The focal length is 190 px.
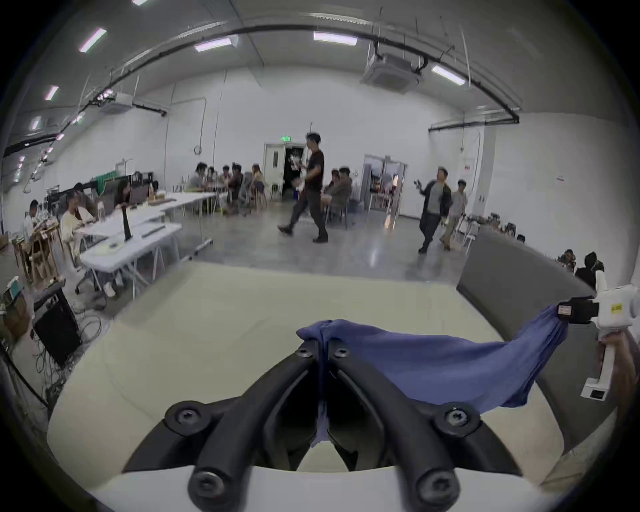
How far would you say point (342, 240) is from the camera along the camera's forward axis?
341.4cm

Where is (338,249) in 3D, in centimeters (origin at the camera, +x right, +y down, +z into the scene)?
(28.8, -10.5, 298.7)

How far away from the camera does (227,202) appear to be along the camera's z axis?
4.013 meters

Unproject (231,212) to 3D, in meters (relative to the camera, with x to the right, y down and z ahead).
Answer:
(-2.113, -1.052, 4.153)

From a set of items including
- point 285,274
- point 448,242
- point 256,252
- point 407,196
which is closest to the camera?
point 285,274

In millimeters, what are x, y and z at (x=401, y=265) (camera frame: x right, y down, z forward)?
(1233, 143, 2726)

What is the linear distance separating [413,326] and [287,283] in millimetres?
684

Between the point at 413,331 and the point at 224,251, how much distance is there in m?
2.387

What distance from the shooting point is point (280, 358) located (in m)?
0.583

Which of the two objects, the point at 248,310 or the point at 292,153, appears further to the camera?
the point at 292,153

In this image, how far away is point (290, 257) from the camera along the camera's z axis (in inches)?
97.66

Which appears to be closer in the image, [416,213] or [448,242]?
[448,242]

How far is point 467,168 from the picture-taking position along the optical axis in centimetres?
551.3

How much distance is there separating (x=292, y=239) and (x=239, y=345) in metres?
2.620

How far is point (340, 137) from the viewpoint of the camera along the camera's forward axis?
5678mm

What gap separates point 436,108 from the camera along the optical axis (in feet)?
16.374

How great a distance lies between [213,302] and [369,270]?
200.3 centimetres

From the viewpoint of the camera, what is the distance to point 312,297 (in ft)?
3.074

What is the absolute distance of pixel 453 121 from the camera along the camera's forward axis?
476.3 centimetres

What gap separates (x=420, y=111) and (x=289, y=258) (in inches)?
292.50

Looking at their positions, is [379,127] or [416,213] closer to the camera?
[379,127]

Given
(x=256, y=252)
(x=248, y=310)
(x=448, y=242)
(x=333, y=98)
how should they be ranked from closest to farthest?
1. (x=248, y=310)
2. (x=256, y=252)
3. (x=448, y=242)
4. (x=333, y=98)

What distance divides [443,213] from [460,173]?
531.3 centimetres
